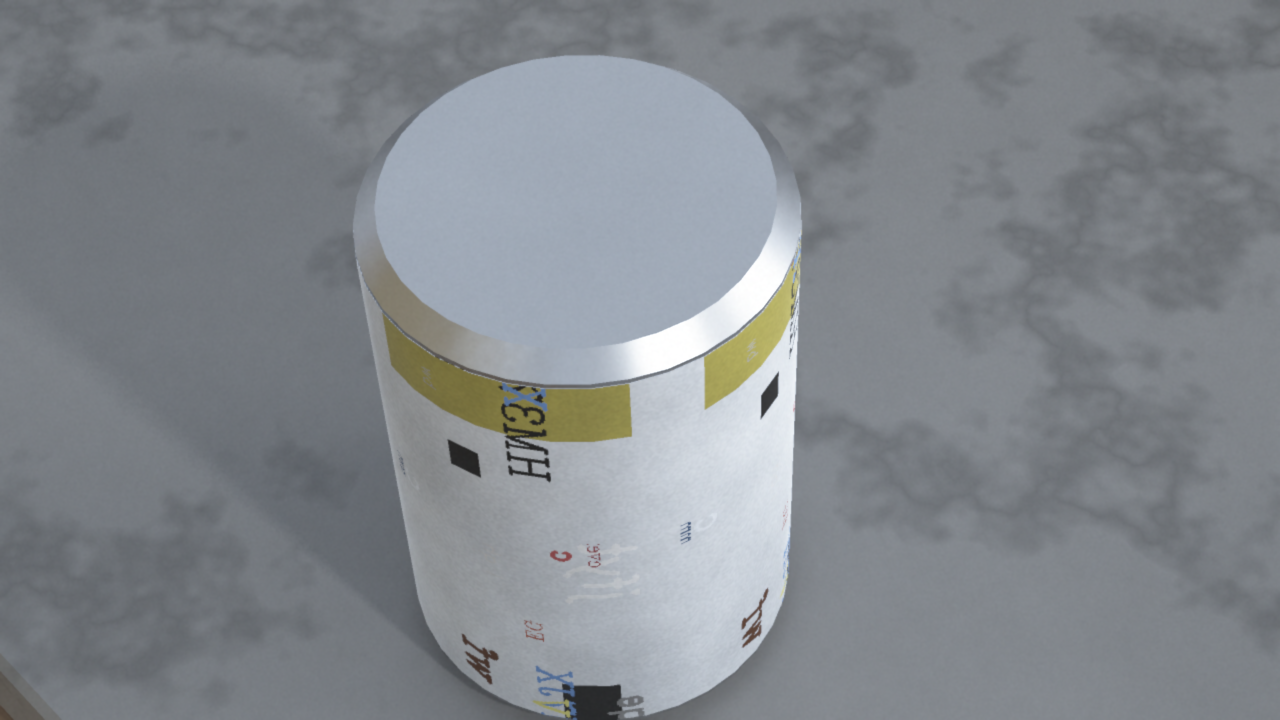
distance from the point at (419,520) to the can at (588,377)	2.7 inches
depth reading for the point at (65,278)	20.5 inches
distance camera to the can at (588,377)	14.2 inches
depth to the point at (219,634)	18.0 inches
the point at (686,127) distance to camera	15.3 inches
